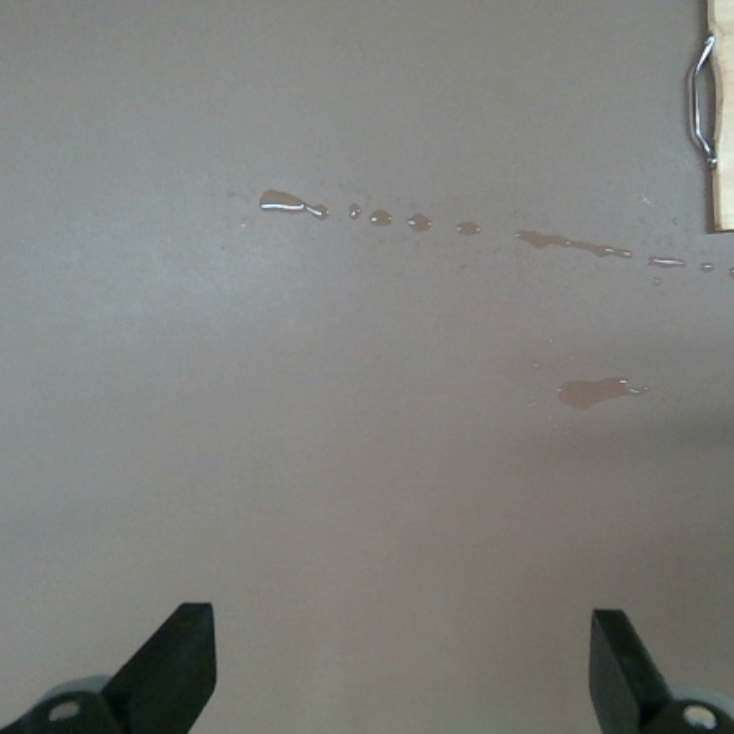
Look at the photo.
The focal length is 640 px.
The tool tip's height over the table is 18.7 in.
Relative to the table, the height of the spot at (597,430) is 0.0 in.
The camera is 24.7 in above the table.
